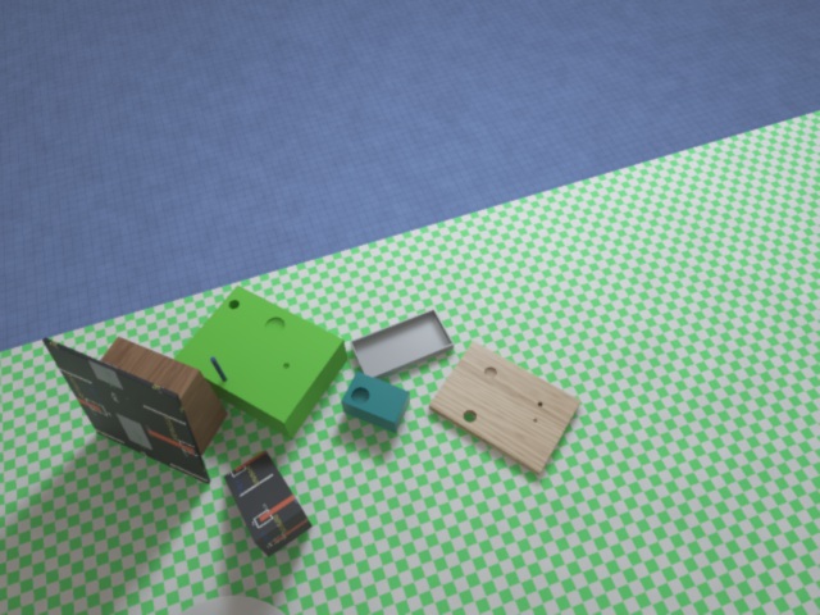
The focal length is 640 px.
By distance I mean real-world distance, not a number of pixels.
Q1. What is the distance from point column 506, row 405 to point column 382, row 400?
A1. Approximately 157 mm.

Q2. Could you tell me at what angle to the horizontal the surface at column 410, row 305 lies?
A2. Approximately 0°.

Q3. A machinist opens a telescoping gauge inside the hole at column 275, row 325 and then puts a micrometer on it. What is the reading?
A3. Approximately 26 mm.

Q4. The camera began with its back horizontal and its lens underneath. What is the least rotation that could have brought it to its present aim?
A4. Approximately 32°.

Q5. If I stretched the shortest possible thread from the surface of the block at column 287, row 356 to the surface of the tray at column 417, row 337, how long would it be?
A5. Approximately 10 mm.

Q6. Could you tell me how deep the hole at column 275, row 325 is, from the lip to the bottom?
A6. Approximately 5 mm.

